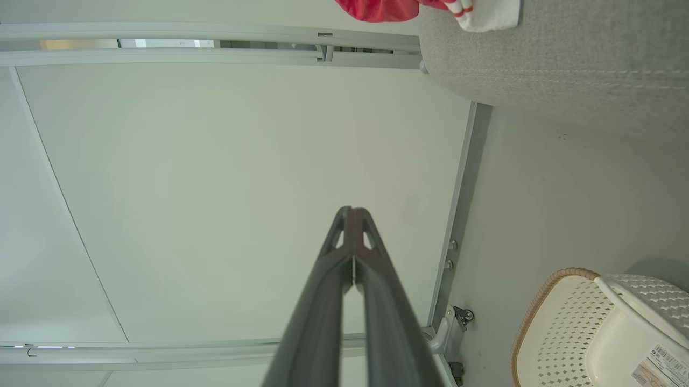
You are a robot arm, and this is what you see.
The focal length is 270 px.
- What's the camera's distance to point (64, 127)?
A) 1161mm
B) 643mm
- B) 643mm
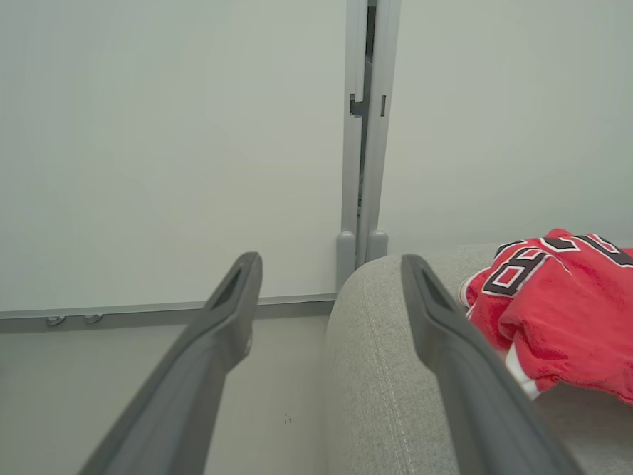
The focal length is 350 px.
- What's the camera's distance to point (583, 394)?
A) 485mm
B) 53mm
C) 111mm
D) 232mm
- D) 232mm
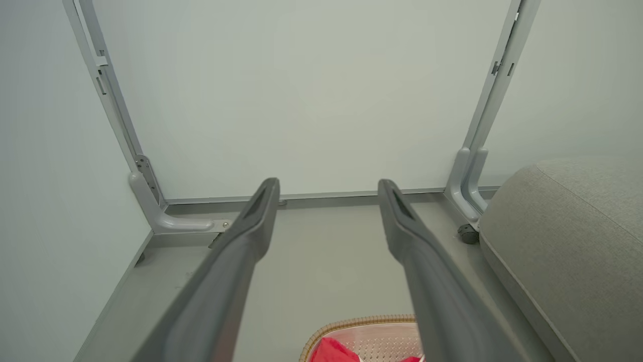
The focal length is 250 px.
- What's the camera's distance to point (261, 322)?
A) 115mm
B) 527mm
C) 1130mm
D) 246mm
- B) 527mm
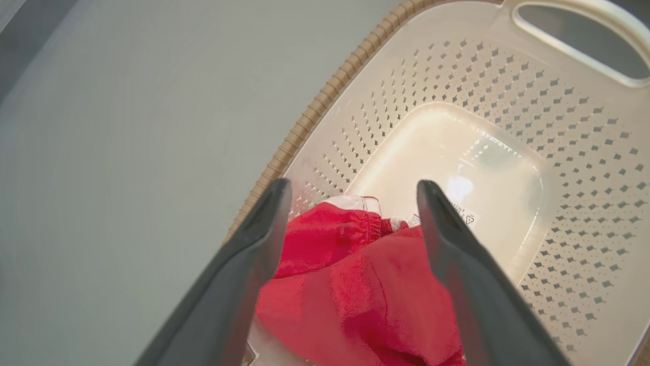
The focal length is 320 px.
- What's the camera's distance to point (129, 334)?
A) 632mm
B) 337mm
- B) 337mm
